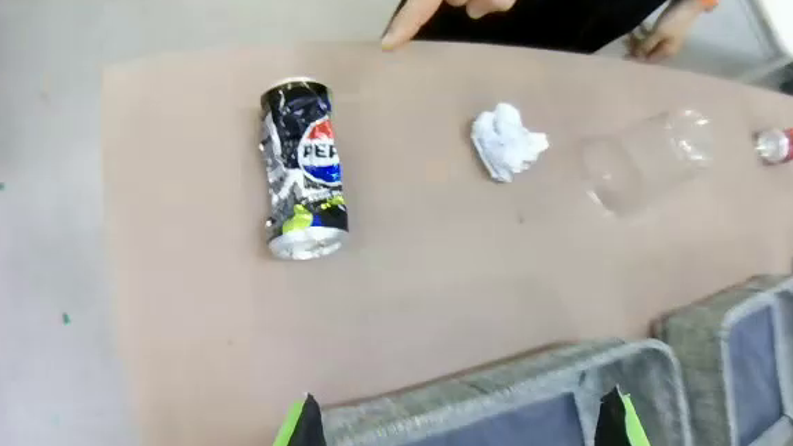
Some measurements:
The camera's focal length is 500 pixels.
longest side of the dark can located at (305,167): 12.3 centimeters
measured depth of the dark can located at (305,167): 30.8 centimeters
